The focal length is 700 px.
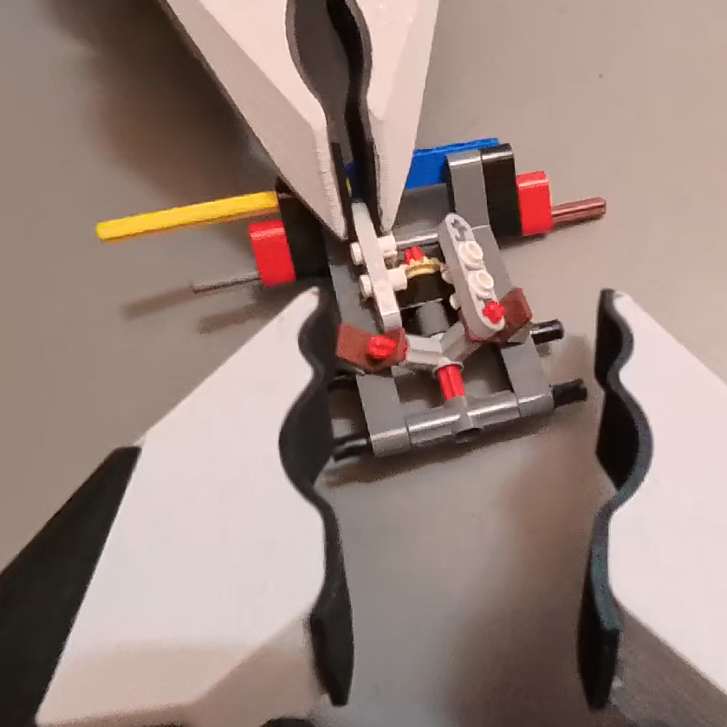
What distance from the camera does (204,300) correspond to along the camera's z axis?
0.190 meters

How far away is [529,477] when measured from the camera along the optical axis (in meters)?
0.154

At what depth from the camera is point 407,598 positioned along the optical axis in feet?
0.495

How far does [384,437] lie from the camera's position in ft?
0.479

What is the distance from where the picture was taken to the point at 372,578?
0.506 feet
